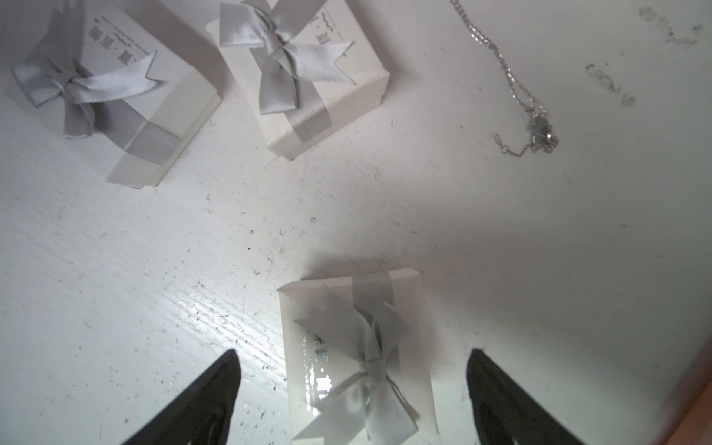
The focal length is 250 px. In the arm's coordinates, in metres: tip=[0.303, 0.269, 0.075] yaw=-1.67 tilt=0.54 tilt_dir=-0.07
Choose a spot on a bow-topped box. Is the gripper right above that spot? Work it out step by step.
Bow-topped box: pixel (107, 88)
Where the gripper would land: (356, 338)
Offset right in the picture ≈ -0.130 m
Offset up in the picture ≈ 0.116 m
Picture right, in the arm's axes = (cos(yaw), sin(yaw)) = (cos(-1.67), sin(-1.67)) = (-0.099, -0.995)
Picture up, in the arm's axes = (-sin(yaw), cos(yaw)) = (0.995, -0.099)
Move = offset right * picture right + offset up * picture up = -0.130 * (-0.099, -0.995) + 0.116 * (0.995, -0.099) = (0.128, 0.118) m
New position = tip + move = (0.303, 0.269) + (0.128, 0.118) = (0.431, 0.387) m
Length of the move = sqrt(0.128^2 + 0.118^2) = 0.174 m
Lined up (within 0.02 m)? 0.174 >= 0.02, so no
